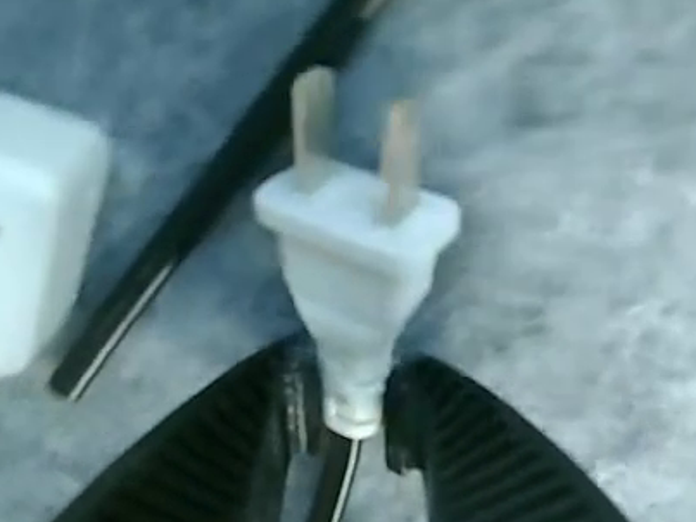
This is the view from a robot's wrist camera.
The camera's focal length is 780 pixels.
What depth would a depth sensor at the camera report for the white plug at (x=351, y=237)? Answer: 0.102 m
Let me know the depth of point (x=368, y=163). Answer: 0.119 m
please estimate depth for point (x=456, y=477) Answer: 0.099 m
How much distance separates the camera from point (x=588, y=332)? Answer: 0.129 m
What depth does the camera see point (x=537, y=149) at? Answer: 0.115 m
Distance of point (x=273, y=170) from the lens? Answer: 0.122 m
